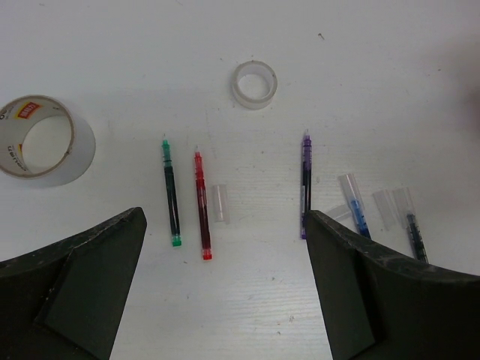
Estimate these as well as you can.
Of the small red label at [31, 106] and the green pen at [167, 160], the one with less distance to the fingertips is the green pen.
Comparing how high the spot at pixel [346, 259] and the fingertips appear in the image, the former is lower.
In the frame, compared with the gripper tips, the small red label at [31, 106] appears higher.
